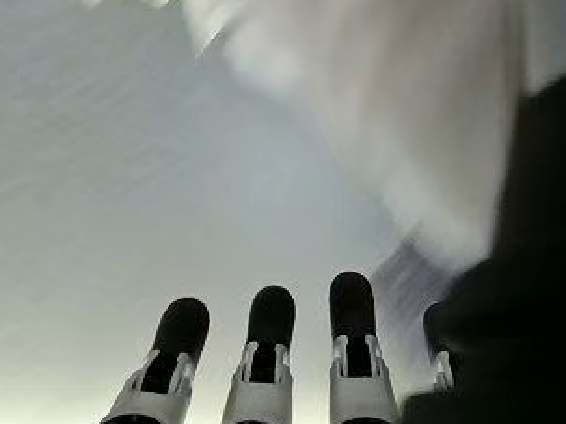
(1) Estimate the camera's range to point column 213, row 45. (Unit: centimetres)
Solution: 30.1 centimetres.
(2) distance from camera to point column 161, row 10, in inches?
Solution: 11.1 inches.
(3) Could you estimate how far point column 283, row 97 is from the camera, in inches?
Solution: 13.3 inches.
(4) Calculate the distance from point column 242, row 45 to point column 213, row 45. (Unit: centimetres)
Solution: 1.6 centimetres.
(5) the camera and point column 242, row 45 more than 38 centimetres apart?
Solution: No.
